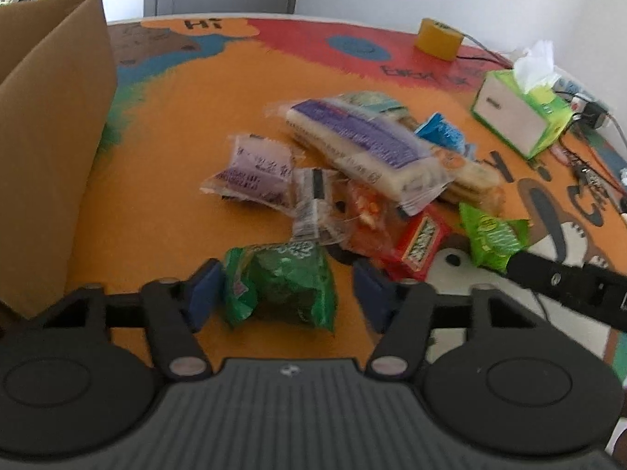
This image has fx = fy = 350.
If the tape roll should be pushed away from the dark green snack packet at [280, 285], do the fingers go on its left or right side in the camera image? left
If you cut out the tape roll and the dark green snack packet at [280, 285] and pasted them in a row reversing their left-to-right order, which would be leftmost, the tape roll or the dark green snack packet at [280, 285]? the tape roll
Suppose a fan blew on the open cardboard box at [15, 134] from the side that faces the centre of the picture. Which way would it get pushed, right or left? left
If I add a logo on one half, which half makes it overlap the part of the open cardboard box at [15, 134], left or right? left
